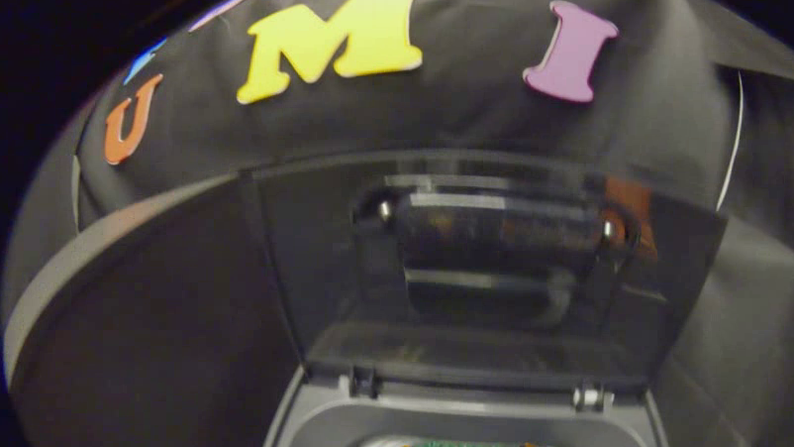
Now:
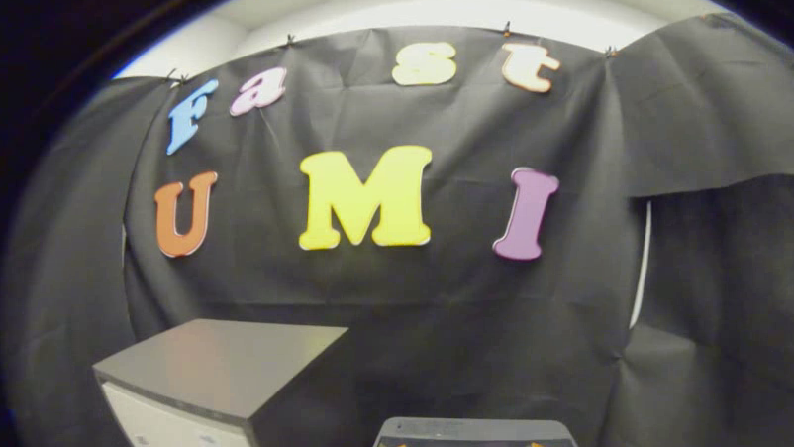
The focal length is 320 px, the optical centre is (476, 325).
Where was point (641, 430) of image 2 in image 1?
[707, 362]
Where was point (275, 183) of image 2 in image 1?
[219, 56]
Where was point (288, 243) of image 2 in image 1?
[227, 104]
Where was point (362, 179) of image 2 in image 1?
[326, 18]
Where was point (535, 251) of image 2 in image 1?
[585, 94]
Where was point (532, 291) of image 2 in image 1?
[578, 144]
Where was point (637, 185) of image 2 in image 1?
[723, 54]
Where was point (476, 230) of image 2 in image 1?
[495, 54]
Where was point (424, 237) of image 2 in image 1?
[412, 60]
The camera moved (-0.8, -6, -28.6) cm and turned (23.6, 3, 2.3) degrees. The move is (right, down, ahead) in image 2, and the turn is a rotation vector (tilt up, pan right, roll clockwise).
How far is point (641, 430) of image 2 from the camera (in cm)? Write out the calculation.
Same point in image 1: (707, 362)
Lens distortion: too large to triangulate
Depth by eye: about 74.6 cm
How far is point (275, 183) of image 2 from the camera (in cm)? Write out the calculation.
Same point in image 1: (219, 56)
Lens distortion: too large to triangulate
Depth by eye: about 66.5 cm
